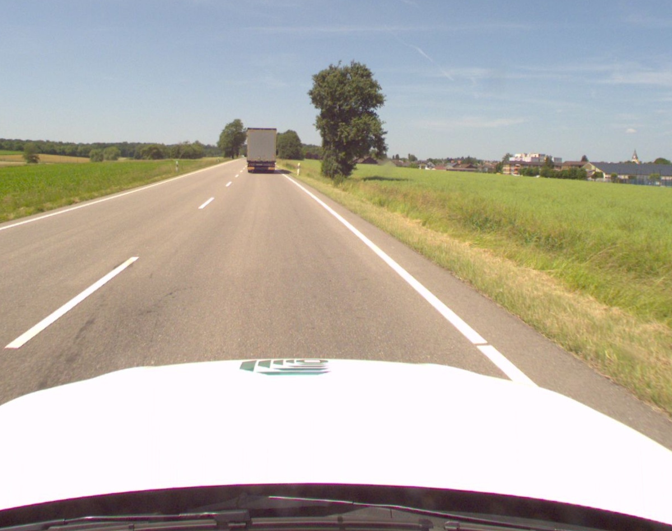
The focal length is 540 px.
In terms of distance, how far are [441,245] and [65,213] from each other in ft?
34.6

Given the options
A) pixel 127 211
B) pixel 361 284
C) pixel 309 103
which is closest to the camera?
pixel 361 284

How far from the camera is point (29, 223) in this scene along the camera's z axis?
12.5 m

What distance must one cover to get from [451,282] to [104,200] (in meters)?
15.2

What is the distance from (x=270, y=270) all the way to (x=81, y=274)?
8.23 feet

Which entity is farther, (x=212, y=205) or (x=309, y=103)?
(x=309, y=103)

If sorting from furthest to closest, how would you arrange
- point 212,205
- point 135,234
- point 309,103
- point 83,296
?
point 309,103 → point 212,205 → point 135,234 → point 83,296

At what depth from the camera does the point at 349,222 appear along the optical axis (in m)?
12.5

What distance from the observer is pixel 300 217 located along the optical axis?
13.6 m

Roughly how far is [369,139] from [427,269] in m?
36.5

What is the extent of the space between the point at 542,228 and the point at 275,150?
33.5 m

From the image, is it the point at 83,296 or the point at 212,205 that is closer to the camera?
the point at 83,296

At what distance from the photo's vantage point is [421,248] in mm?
8925

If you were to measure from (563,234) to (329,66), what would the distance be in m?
32.7

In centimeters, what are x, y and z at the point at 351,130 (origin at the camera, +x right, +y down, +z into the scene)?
(119, -1004, 4053)

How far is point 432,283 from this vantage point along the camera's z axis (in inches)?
261

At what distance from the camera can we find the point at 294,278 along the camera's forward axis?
707cm

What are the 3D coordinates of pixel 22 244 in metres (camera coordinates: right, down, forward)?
(-5.65, -0.33, 9.34)

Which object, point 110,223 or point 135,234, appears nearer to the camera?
point 135,234

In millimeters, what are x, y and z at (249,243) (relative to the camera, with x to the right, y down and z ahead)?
(-1542, -380, 9576)

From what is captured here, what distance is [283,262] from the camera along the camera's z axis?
7.98 m

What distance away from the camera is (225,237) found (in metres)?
10.3

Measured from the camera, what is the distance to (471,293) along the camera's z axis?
242 inches
